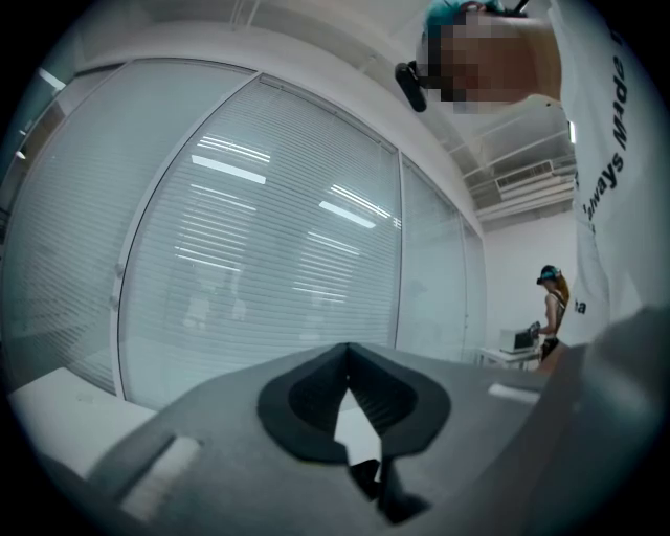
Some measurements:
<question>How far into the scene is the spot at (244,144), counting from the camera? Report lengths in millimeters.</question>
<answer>roughly 562mm</answer>
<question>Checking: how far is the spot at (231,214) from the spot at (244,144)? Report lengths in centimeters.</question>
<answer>roughly 36.4cm</answer>
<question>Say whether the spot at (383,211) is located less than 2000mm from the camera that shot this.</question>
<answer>yep</answer>
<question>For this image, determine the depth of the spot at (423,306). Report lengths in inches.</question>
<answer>roughly 40.3in</answer>
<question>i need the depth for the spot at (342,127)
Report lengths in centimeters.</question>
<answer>roughly 89.7cm</answer>
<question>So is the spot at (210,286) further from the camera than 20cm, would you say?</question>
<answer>yep</answer>
